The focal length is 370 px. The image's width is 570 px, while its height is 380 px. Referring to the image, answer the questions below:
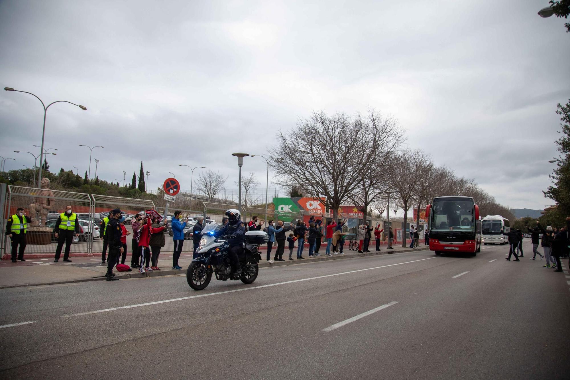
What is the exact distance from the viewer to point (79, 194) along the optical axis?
1441cm

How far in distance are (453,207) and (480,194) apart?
192 feet

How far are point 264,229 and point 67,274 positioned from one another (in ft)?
43.7

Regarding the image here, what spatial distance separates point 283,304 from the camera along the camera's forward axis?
690cm

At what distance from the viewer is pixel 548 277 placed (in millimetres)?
12852

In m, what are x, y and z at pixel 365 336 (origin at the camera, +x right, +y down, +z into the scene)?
(1.10, 2.01, 5.10)

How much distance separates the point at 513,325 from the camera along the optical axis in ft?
19.9

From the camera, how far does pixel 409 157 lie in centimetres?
3950

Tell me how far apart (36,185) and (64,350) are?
38231 millimetres

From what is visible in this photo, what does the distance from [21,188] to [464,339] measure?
14060 millimetres

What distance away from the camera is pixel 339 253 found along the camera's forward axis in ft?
75.7

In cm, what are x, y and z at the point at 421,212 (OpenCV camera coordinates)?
(2390, 390, 6525)

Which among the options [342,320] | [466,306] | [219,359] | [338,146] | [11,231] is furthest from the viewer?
[338,146]

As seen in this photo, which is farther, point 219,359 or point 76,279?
point 76,279

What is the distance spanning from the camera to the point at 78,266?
1148 centimetres

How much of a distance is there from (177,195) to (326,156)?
102ft

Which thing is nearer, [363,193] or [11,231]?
[11,231]

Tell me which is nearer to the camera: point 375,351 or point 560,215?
point 375,351

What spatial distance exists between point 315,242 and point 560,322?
14846 mm

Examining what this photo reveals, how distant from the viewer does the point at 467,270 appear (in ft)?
48.5

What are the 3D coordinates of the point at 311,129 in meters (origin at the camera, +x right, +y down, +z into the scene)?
(2.01, -4.53, 28.02)

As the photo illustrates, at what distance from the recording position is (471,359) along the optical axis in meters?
4.43

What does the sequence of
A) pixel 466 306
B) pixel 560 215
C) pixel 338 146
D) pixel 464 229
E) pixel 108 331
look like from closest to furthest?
pixel 108 331
pixel 466 306
pixel 464 229
pixel 338 146
pixel 560 215
